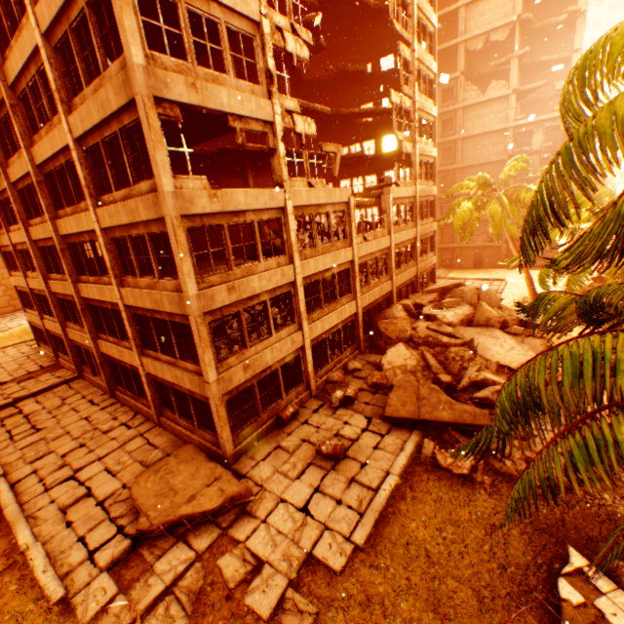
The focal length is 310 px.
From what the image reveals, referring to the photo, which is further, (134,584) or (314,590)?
(134,584)

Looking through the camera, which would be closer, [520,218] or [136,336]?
[136,336]

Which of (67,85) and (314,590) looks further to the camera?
(67,85)

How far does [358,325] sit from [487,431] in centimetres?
1424

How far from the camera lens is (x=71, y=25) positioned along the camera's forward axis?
9117 mm

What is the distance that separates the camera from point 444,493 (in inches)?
374

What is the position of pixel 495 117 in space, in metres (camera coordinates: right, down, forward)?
(19.94, -21.10, 33.84)

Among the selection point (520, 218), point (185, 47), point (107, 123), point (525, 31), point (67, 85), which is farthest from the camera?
point (525, 31)

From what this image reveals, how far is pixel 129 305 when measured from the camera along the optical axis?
12773 mm

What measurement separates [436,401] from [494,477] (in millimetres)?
3011

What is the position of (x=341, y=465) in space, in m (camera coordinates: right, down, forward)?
(1.03, 5.32, 10.80)

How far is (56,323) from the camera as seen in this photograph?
20.8 m

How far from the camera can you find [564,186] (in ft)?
14.8

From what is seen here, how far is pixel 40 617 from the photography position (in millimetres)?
7371

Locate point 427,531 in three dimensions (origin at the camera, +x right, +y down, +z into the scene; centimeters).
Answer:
(311, 592, 841)

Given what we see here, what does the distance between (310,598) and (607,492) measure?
953cm

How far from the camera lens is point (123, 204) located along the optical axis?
10.2 metres

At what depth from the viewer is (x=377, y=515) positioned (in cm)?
886

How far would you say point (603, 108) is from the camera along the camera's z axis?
160 inches

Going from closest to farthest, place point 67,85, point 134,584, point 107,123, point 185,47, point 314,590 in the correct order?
point 314,590
point 134,584
point 185,47
point 107,123
point 67,85

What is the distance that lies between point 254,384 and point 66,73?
1242 centimetres

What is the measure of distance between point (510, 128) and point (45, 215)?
41.4 metres

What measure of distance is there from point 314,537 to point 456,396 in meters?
7.55
